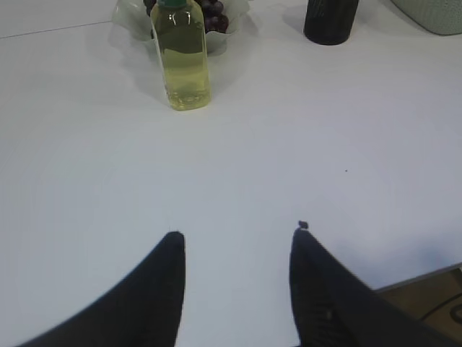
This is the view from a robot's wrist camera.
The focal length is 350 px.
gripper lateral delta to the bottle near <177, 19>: 66mm left.
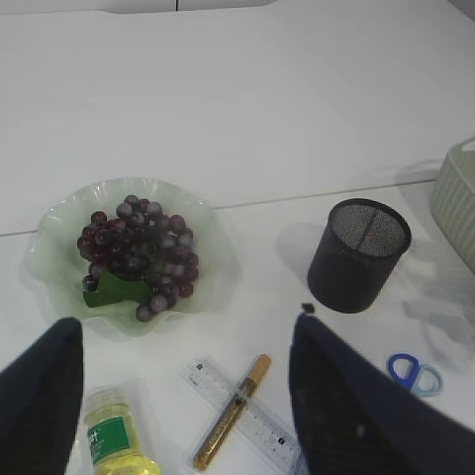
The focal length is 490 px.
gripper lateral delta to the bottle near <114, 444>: 56mm left.
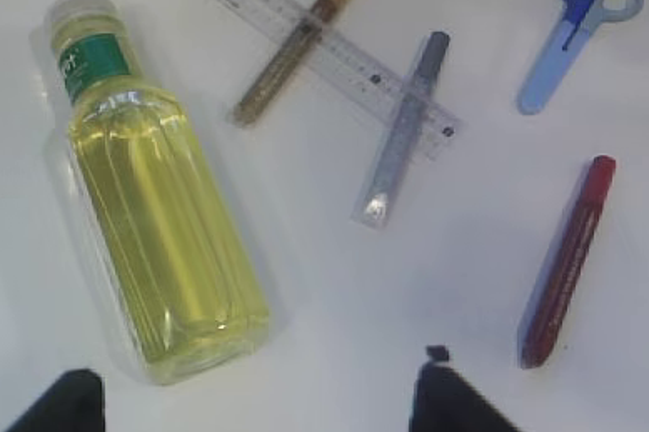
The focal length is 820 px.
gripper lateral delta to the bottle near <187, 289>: 28mm left.
